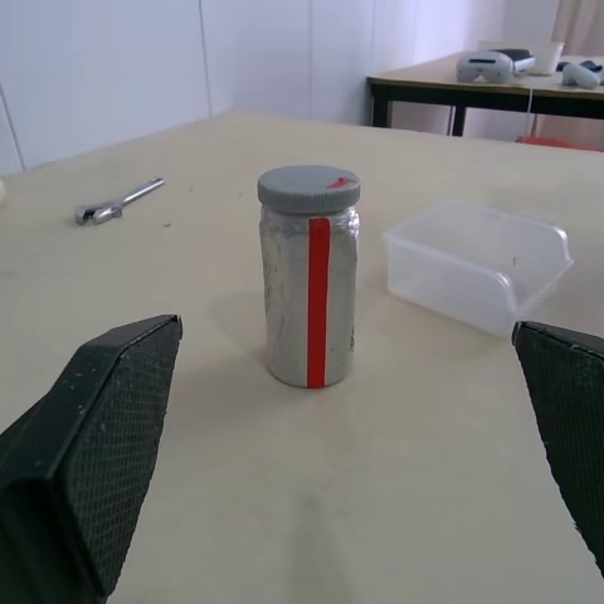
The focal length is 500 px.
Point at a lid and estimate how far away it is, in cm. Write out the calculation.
Pixel: (293, 189)
Opposite edges: (258, 190), (359, 190)
Span in pixels = 359 - 258 = 101 px
Physical span: about 4.6 cm
Distance from the camera = focal length * physical span / span in pixels = 500 * 4.6 / 101 = 22.8 cm
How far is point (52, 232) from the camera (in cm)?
45.3
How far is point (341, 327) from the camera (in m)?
0.253
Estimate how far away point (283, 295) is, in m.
0.242
